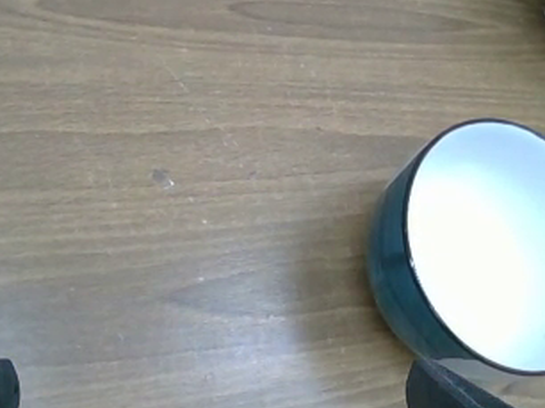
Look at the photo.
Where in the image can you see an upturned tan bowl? I don't see the upturned tan bowl anywhere in the frame.
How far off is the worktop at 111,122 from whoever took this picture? 32.3 centimeters.
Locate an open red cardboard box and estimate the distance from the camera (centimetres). I can't spot any open red cardboard box.
